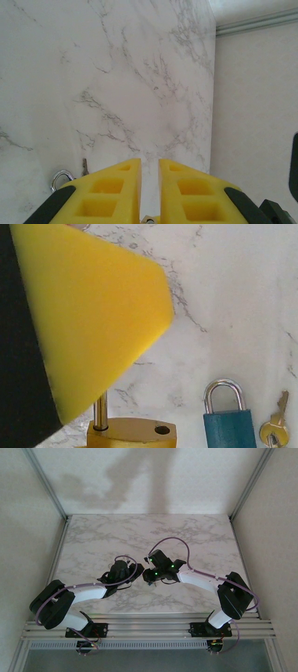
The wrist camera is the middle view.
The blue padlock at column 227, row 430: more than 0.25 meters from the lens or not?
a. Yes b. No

b

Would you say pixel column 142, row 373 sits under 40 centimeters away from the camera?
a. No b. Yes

b

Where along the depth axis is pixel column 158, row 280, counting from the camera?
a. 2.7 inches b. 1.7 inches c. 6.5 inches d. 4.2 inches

a

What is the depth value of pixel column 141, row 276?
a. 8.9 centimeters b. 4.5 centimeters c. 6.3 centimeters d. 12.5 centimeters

c

